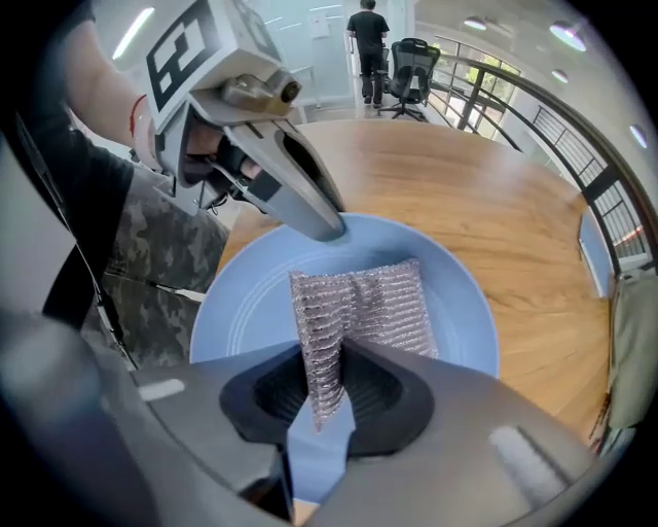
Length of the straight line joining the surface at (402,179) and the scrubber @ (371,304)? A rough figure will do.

0.16 meters

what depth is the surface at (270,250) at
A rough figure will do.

0.14 meters

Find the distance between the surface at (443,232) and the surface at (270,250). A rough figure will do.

0.17 meters

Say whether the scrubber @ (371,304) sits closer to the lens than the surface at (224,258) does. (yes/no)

yes

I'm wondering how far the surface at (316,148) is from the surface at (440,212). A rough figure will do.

0.22 meters

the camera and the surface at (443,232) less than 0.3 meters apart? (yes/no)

yes

